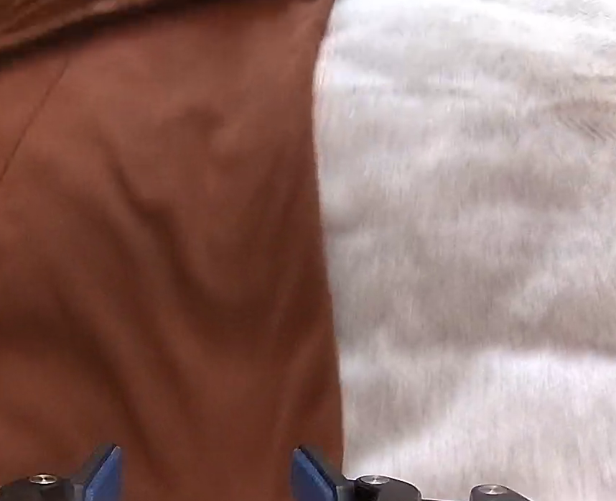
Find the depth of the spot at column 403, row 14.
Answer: That's 281 mm.
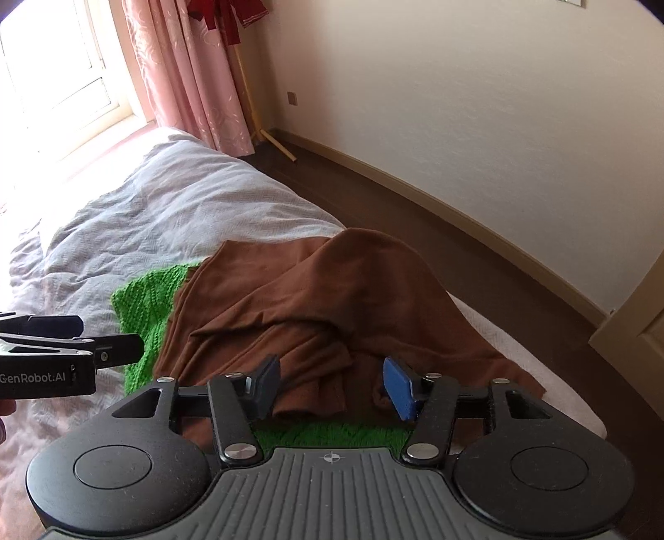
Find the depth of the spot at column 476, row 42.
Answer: That's 628 mm.
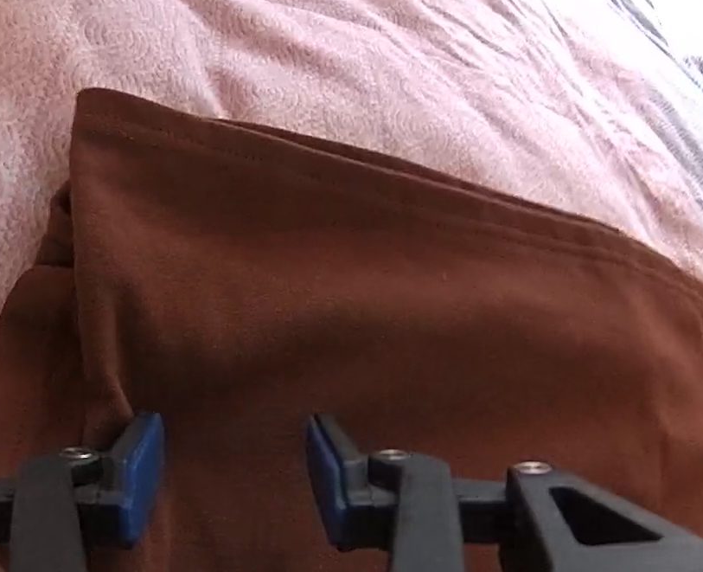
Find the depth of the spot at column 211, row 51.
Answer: That's 245 mm.
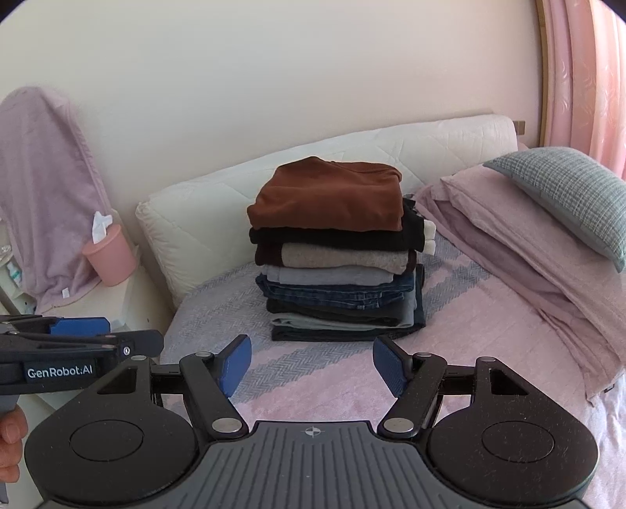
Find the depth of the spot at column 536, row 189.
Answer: That's 469 mm.
